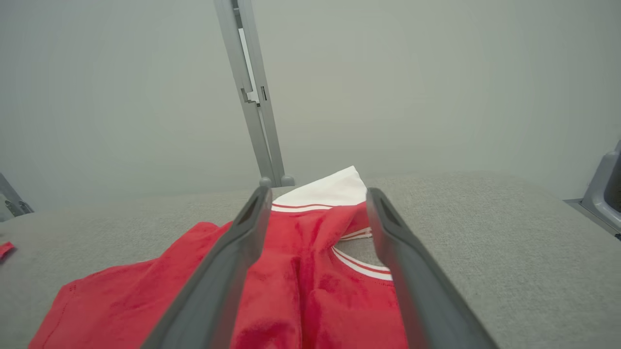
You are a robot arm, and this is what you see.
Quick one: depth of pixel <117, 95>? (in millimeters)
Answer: about 631 millimeters
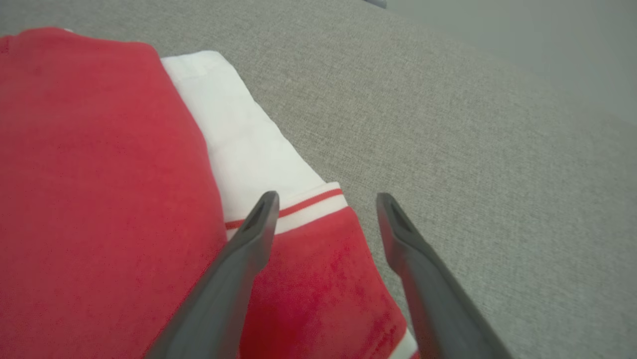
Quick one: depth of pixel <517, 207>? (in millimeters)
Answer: about 148 millimeters
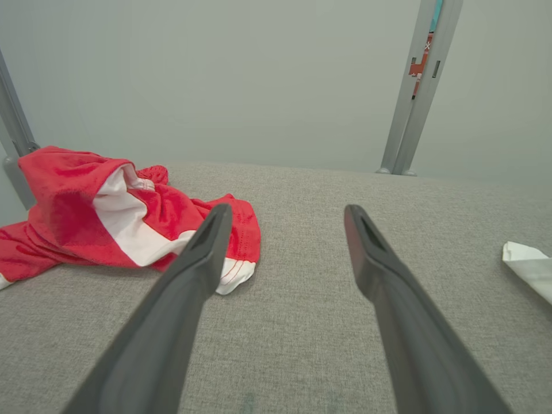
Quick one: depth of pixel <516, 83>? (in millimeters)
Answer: about 568 millimeters
